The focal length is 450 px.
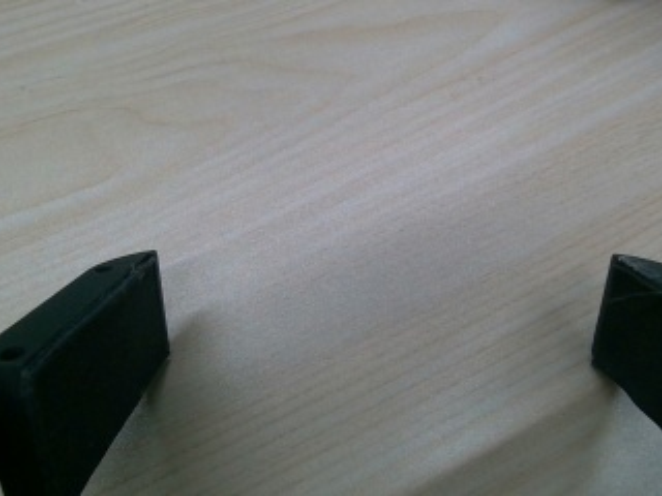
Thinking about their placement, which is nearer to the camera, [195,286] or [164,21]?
[195,286]

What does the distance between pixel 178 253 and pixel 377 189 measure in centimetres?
5.3

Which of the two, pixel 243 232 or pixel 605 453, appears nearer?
pixel 605 453

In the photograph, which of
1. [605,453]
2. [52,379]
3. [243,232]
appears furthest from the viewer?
[243,232]

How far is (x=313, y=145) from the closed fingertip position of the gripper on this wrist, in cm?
4.1

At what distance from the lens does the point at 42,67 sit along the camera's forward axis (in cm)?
14.1

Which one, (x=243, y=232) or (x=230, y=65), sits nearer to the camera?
(x=243, y=232)

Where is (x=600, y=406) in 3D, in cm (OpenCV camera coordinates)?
(5.7, 3.4, 9.3)

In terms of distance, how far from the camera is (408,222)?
11.4 centimetres

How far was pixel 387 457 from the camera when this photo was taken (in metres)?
0.090

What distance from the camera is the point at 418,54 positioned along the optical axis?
0.139 metres

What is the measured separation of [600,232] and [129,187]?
0.123 m

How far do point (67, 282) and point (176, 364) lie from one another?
0.036 m

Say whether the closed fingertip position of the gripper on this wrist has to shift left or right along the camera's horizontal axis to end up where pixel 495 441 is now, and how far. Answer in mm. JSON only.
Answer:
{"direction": "right", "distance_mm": 22}

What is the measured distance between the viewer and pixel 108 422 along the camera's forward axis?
7.1 cm

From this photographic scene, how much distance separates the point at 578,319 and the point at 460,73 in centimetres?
7.9

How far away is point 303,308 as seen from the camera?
0.343 feet

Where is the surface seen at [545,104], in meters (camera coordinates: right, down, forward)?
(0.063, -0.042, 0.130)

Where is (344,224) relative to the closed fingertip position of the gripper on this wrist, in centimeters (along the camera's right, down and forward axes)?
(-0.8, -1.4, 0.1)

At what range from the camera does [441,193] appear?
0.117m

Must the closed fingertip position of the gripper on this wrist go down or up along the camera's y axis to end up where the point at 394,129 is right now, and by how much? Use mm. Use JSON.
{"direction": "up", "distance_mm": 41}

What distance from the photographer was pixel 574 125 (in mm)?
126

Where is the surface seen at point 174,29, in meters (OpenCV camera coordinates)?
(-0.051, -0.071, 0.147)

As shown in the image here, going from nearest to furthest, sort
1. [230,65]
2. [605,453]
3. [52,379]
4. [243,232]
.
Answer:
1. [52,379]
2. [605,453]
3. [243,232]
4. [230,65]

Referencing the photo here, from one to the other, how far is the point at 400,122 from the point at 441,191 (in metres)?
0.025

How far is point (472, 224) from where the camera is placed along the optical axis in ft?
0.371
